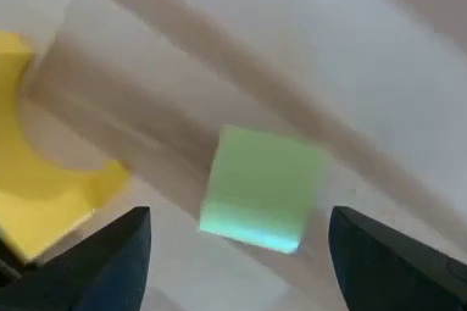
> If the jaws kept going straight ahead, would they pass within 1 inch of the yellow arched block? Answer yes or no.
No
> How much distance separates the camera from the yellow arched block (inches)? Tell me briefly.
Around 5.0 inches.
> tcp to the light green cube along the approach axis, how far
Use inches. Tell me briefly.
Around 0.4 inches to go.
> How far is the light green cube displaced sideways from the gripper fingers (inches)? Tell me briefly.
Just about 0.2 inches right.
